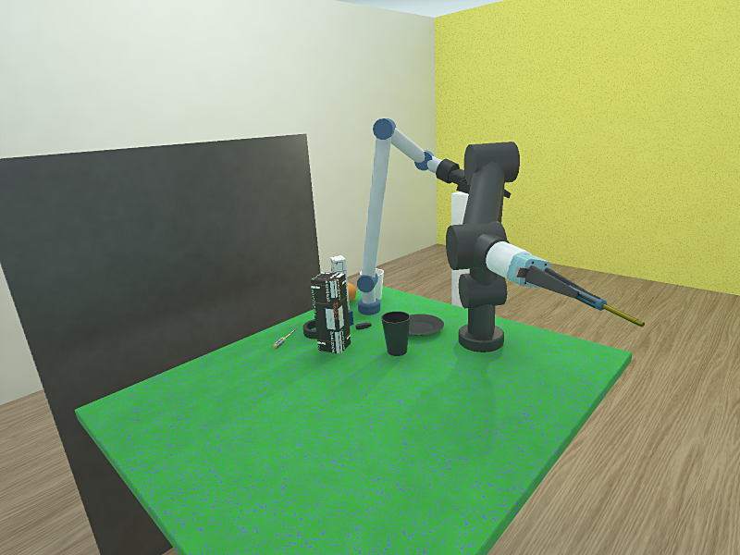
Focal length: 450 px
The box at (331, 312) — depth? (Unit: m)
~1.23 metres

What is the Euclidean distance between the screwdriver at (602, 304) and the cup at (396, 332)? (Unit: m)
~0.59 metres

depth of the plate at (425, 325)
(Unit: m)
~1.40 metres

